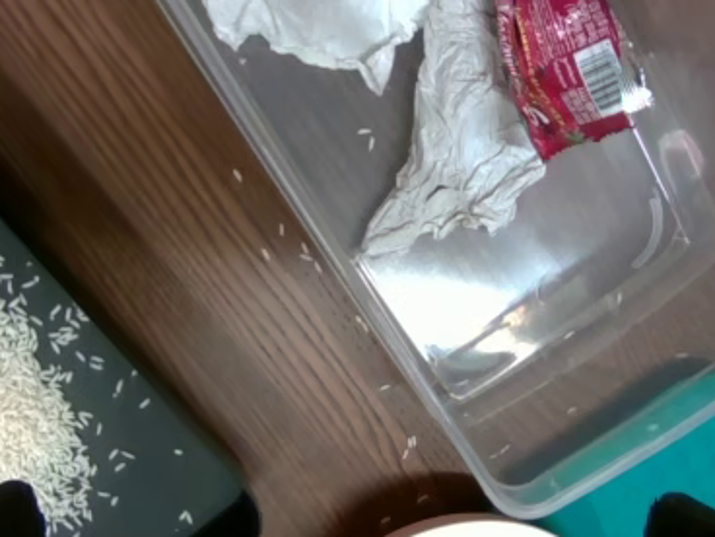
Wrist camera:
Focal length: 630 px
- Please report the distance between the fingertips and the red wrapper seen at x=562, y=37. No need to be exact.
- 26 centimetres
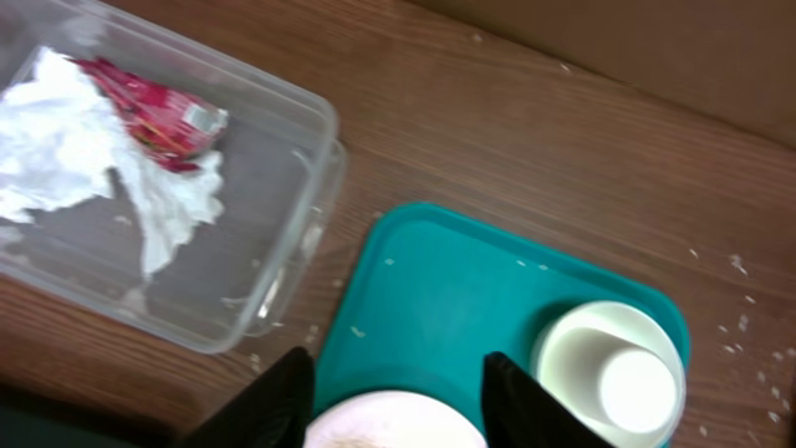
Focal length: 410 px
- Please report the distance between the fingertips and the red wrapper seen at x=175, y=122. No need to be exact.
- 33 centimetres
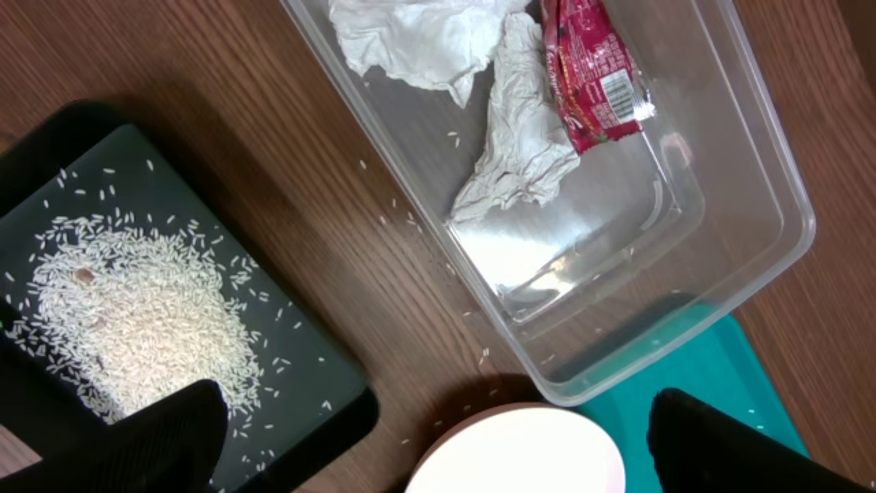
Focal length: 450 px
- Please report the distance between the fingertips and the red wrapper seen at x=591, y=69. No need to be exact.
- 26 centimetres
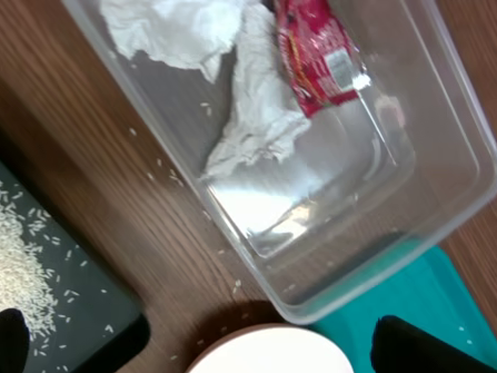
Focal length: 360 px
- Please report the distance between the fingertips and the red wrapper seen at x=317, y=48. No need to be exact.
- 26 centimetres
